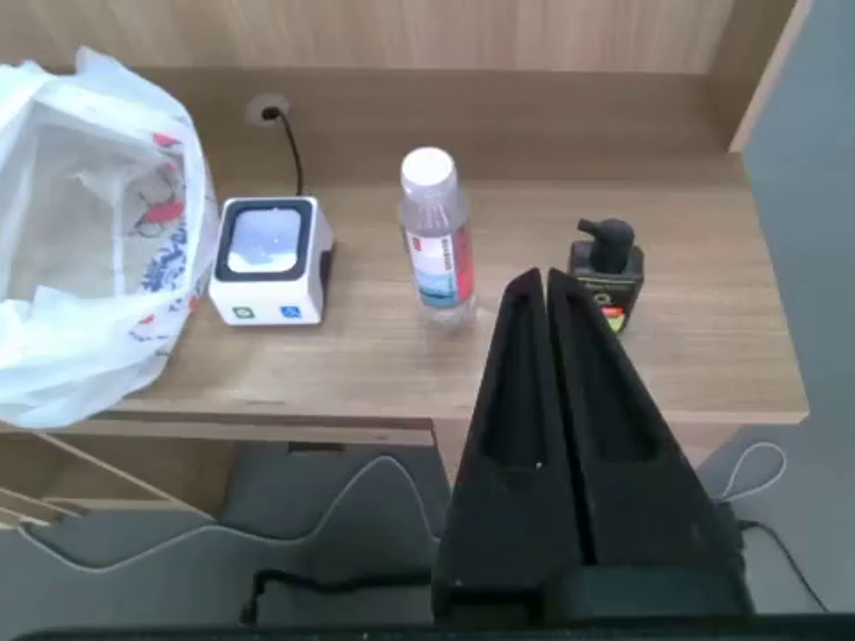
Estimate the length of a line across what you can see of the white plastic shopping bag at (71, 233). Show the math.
Actual size ≈ 33.0 cm
Edges: (71, 75), (71, 422)
Size in pixels = 422 − 75 = 347 px
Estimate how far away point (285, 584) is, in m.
1.097
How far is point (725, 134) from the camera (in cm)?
72.9
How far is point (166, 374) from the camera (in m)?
0.559
